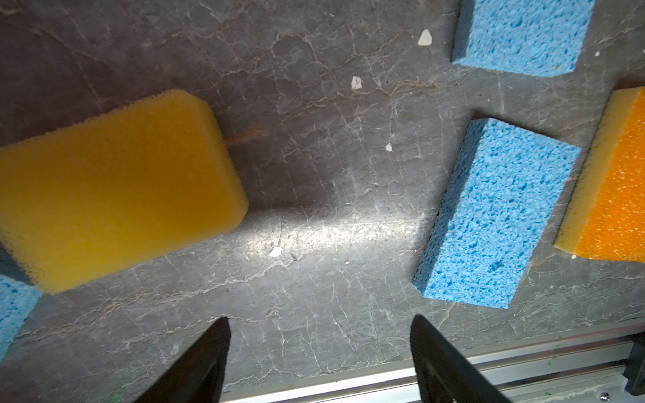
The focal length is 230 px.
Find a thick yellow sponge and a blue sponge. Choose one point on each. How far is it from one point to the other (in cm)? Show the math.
Thick yellow sponge: at (122, 188), depth: about 11.1 cm
Blue sponge: at (514, 165), depth: about 14.9 cm
Gap across the image: about 22.5 cm
Depth gap = 14.9 - 11.1 = 3.8 cm
Total distance = sqrt(gap across the image^2 + depth gap^2) = sqrt(22.5^2 + 3.8^2) = 22.8 cm
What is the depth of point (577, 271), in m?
0.201
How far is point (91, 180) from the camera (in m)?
0.109
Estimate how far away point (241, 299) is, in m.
0.165
